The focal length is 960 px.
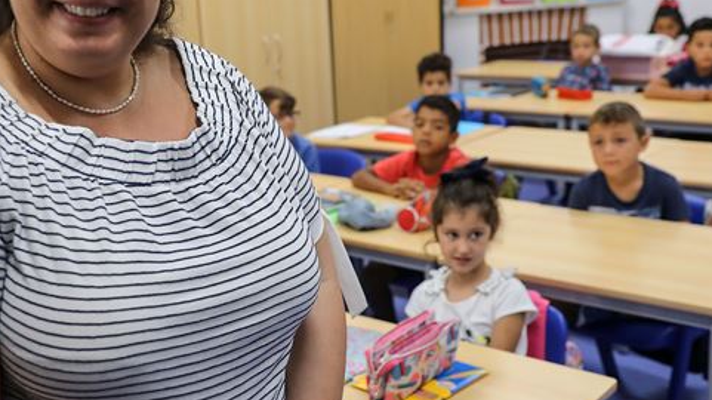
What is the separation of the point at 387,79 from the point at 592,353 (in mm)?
3091

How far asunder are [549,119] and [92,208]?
4282 mm

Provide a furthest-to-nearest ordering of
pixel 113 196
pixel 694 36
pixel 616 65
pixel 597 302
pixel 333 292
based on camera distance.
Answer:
1. pixel 616 65
2. pixel 694 36
3. pixel 597 302
4. pixel 333 292
5. pixel 113 196

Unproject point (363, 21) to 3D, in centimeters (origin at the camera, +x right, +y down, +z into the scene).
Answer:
(5, -114, 612)

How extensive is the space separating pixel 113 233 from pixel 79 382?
154mm

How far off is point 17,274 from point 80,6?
0.96ft

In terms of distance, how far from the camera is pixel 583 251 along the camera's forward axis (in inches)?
108

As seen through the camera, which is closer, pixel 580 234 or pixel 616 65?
pixel 580 234

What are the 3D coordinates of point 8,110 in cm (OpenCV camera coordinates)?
(-37, -9, 101)

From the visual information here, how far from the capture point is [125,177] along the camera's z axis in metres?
1.05

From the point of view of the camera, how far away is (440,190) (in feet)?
8.67

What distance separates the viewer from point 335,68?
5.98 meters

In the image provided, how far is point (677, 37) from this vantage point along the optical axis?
21.2ft

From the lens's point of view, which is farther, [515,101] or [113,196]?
[515,101]

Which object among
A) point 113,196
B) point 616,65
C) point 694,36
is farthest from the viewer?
point 616,65

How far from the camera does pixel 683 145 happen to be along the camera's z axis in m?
3.95

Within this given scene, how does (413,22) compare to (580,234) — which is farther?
(413,22)

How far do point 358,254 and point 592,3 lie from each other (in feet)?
16.7

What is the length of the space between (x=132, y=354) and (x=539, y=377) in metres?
1.19

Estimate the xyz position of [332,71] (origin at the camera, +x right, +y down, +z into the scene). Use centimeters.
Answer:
(-15, -79, 592)

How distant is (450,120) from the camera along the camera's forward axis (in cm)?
344

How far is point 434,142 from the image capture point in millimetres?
3474

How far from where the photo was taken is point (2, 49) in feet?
3.55
